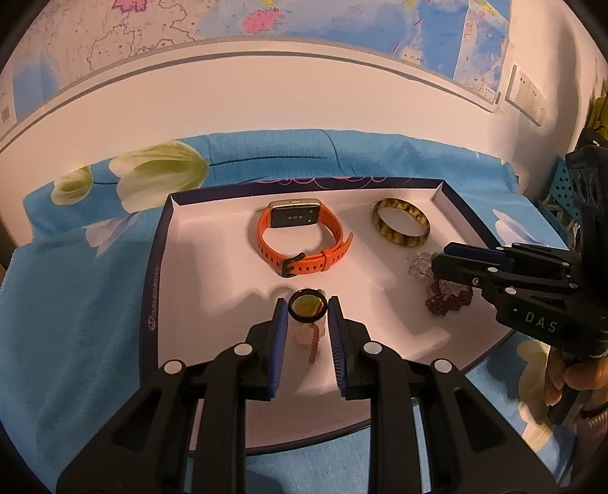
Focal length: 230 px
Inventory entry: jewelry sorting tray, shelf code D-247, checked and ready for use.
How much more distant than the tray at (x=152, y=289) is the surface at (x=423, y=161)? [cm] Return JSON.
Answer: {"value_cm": 18.4}
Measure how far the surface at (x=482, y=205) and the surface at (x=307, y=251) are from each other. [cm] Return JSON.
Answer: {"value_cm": 29.7}
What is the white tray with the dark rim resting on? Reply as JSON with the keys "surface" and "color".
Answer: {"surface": "floral cloth", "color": "blue"}
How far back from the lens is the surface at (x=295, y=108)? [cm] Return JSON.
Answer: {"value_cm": 23.5}
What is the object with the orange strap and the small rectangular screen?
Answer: It is a smartwatch or fitness band.
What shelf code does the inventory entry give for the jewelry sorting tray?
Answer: Shelf code D-247
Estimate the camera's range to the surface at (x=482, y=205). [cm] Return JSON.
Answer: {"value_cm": 28.2}
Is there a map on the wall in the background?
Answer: Yes, there is a map on the wall.
